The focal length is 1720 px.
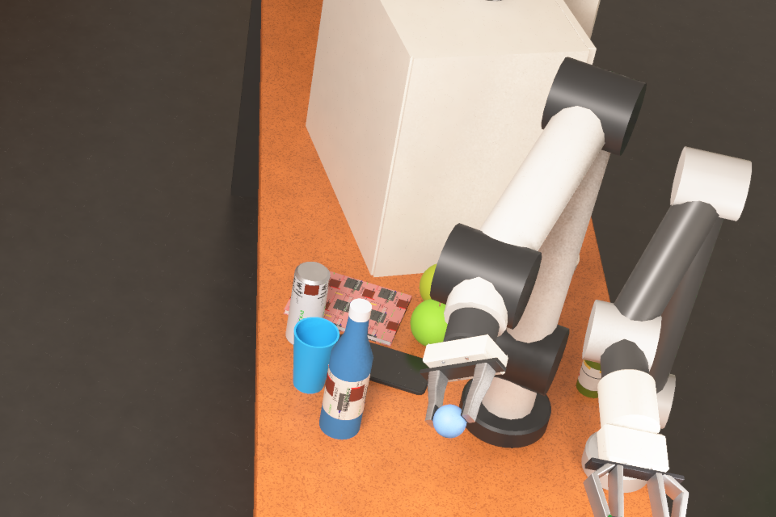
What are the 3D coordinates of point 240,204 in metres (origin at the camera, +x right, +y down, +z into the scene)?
(-0.337, -0.123, 3.918)

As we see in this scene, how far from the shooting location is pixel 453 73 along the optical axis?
99.51 inches

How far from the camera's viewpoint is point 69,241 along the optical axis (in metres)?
3.731

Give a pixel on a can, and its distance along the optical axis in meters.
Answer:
(307, 294), 2.528 meters

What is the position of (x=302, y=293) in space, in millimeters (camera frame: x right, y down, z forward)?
(-126, 52, 2529)

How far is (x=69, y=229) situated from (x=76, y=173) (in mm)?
205

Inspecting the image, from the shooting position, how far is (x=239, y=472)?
10.772ft

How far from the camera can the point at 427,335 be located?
260.1 cm

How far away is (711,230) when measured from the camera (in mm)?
2173

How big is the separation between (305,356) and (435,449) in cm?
23.1

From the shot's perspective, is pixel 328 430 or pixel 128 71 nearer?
pixel 328 430

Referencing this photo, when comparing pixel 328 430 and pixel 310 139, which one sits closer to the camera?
pixel 328 430

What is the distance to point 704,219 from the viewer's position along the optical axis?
84.04 inches

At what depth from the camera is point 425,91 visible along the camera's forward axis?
2.535m

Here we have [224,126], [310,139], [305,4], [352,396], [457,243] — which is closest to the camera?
[457,243]

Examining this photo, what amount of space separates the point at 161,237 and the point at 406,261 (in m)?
1.164

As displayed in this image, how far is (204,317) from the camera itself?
3606mm

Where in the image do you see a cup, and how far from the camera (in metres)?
(313, 353), 2.463 metres

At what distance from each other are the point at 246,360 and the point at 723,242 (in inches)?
48.93
